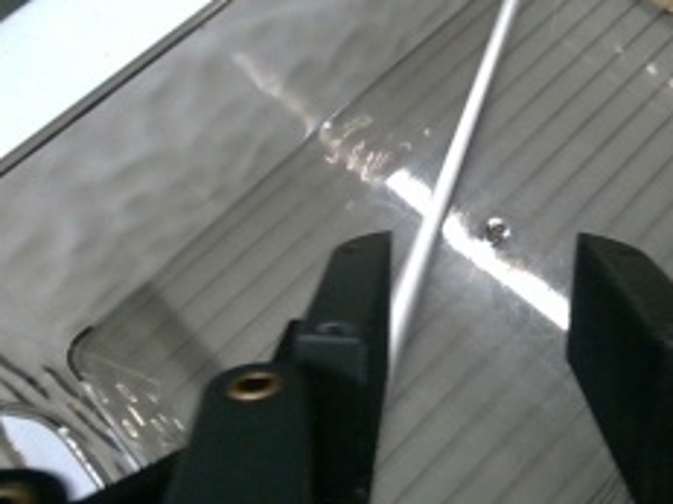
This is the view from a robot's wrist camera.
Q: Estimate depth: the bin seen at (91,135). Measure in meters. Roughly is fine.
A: ~0.17 meters.
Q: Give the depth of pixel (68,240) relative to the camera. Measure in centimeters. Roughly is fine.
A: ~19 centimeters.
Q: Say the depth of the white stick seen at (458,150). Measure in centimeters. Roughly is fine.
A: ~22 centimeters.
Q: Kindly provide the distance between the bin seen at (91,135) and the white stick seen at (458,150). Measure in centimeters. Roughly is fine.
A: ~12 centimeters.
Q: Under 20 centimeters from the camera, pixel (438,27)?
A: No.
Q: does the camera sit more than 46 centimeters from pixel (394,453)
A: No.
